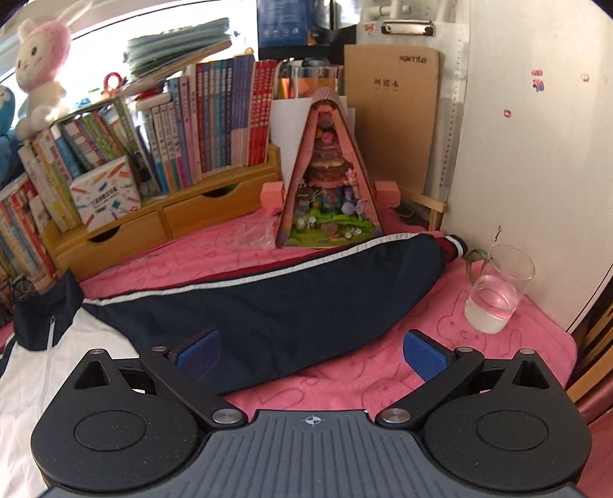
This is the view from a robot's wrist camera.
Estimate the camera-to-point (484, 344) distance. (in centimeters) ~29.4 cm.
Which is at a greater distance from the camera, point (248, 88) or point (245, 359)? Point (248, 88).
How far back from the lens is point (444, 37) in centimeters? ~31.7 cm.
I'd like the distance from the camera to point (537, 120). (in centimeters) ~25.7 cm.
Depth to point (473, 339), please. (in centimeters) ~30.2 cm.
